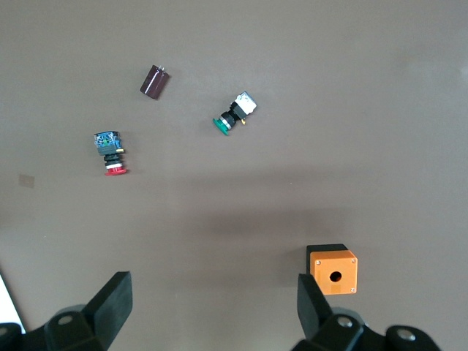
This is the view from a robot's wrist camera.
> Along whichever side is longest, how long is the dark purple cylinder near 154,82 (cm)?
Around 5.3cm.
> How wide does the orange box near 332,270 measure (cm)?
Around 8.5cm.
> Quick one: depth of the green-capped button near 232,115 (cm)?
Around 49.6cm.
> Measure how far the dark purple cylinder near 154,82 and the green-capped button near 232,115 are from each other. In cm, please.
Around 14.7cm.
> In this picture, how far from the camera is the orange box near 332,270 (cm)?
Around 51.0cm.
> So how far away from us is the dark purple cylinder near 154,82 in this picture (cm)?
Around 48.9cm.
